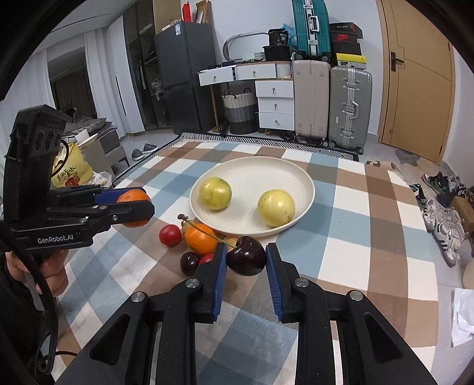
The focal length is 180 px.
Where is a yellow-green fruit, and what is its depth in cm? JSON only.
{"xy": [275, 206], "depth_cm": 21.8}
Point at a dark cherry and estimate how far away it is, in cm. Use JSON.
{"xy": [247, 259], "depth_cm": 11.2}
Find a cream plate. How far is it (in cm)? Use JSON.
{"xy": [251, 175], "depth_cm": 34.8}
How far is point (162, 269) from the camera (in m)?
0.213
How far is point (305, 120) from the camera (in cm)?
139.2
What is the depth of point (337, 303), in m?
0.066
